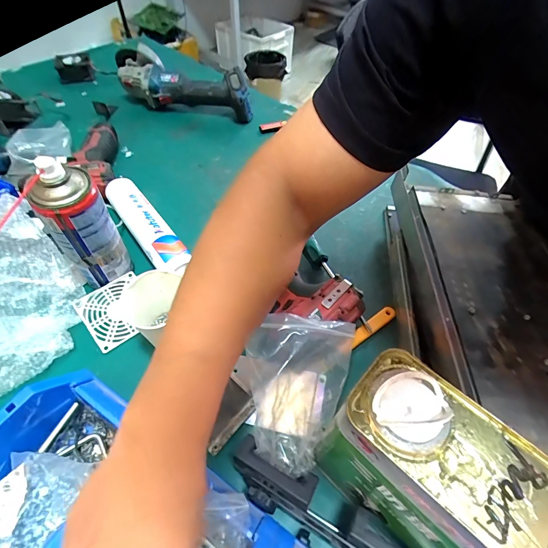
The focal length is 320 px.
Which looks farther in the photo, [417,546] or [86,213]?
[86,213]

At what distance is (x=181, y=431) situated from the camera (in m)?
0.192

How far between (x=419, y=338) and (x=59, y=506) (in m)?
0.376

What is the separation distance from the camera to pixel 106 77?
32.89 inches

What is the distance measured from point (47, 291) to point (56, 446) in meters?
0.182

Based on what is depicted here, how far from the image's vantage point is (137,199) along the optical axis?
1.611 feet

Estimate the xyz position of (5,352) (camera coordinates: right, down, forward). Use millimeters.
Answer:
(-299, 87, 360)

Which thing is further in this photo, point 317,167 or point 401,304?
point 401,304

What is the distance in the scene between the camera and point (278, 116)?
80.2cm

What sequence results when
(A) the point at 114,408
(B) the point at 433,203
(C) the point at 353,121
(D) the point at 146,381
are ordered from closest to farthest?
1. (D) the point at 146,381
2. (C) the point at 353,121
3. (A) the point at 114,408
4. (B) the point at 433,203

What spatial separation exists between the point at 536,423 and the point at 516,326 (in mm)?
109

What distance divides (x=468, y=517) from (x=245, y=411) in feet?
0.731

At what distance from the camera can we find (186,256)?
16.82 inches

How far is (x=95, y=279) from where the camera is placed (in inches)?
16.54

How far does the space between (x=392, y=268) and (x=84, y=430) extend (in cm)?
42.7

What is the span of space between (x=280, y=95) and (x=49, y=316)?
266.1 centimetres

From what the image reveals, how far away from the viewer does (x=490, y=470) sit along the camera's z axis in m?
0.174

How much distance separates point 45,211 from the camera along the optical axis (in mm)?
320

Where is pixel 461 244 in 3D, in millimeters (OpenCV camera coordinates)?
(262, -41, 452)

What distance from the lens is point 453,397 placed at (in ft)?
0.643

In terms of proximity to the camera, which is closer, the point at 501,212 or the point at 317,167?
the point at 317,167

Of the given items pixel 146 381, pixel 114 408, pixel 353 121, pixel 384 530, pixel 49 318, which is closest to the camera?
pixel 146 381

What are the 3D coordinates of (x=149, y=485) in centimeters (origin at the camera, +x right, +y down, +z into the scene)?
(-6.9, 11.7, 17.9)
